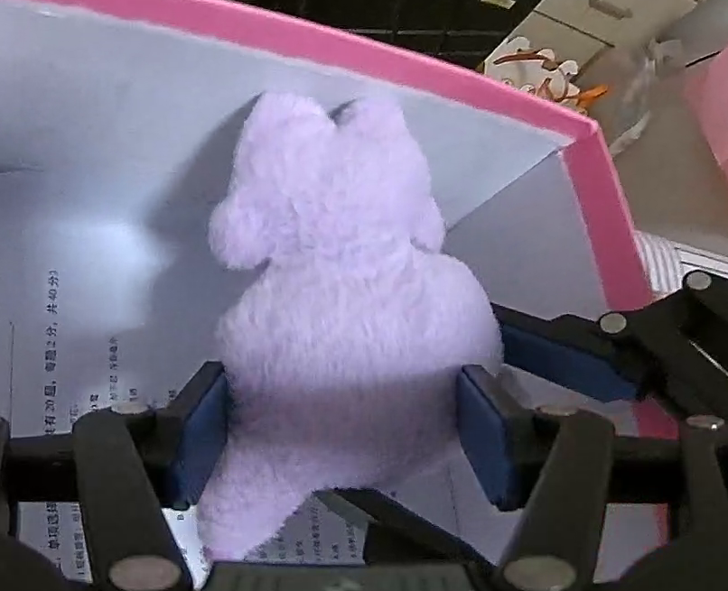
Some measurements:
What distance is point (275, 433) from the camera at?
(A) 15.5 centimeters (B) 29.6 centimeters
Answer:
A
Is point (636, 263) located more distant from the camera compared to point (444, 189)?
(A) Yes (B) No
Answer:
B
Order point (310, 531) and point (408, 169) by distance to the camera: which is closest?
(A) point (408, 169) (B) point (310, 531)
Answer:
A
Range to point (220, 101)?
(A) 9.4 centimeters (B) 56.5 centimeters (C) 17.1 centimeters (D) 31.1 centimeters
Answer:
C
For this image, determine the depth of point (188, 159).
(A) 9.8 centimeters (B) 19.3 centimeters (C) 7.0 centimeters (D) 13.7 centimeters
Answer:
B
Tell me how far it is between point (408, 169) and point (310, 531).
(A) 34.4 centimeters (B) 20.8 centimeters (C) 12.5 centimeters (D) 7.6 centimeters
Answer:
C
